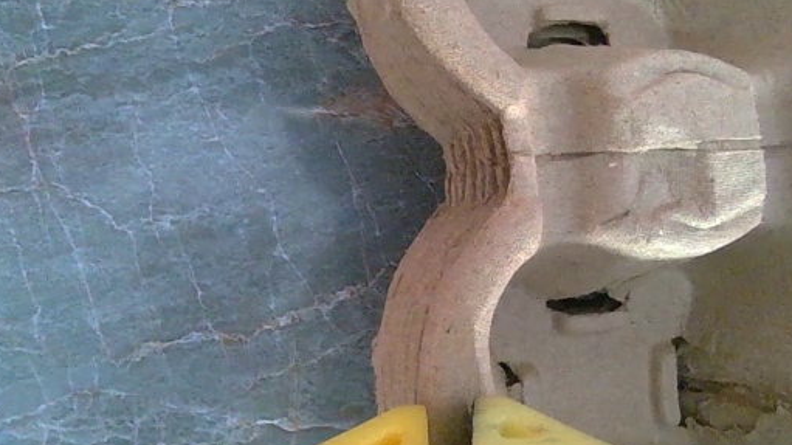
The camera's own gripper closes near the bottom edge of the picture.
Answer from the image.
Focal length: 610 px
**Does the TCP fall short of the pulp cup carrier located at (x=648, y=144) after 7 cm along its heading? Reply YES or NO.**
NO

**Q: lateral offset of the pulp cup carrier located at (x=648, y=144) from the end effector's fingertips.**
Looks like 3.2 cm to the right.

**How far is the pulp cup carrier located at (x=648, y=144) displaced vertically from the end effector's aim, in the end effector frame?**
3.6 cm up in the tool frame.

